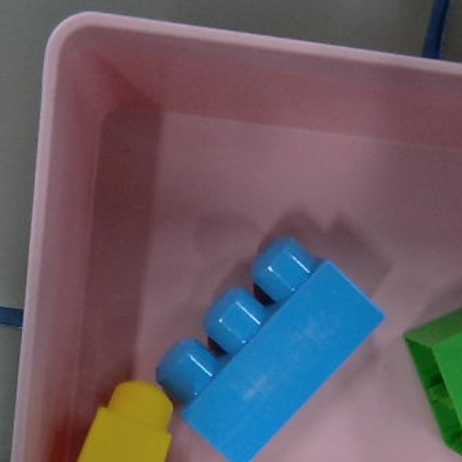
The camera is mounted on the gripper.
The width of the blue block at pixel (284, 345) is 58 millimetres.
Measured end to end, the blue block at pixel (284, 345) is approximately 94 millimetres.
